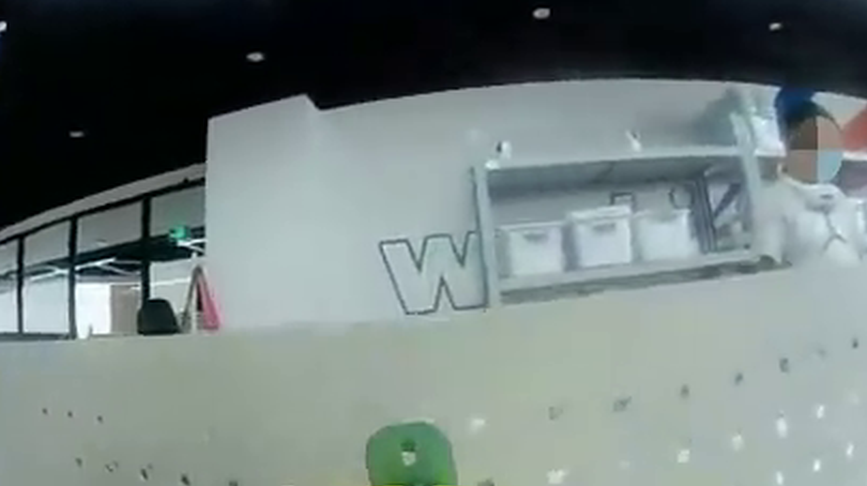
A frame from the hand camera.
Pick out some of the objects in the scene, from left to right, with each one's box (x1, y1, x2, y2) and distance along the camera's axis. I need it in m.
1. black office chair: [137, 298, 182, 336]; 1.916 m
2. grey metal shelf: [486, 146, 741, 195]; 2.175 m
3. white storage bin: [499, 223, 565, 278]; 2.026 m
4. grey metal shelf: [501, 250, 760, 298]; 1.953 m
5. white storage bin: [567, 206, 634, 270]; 1.962 m
6. white storage bin: [634, 208, 700, 261]; 1.960 m

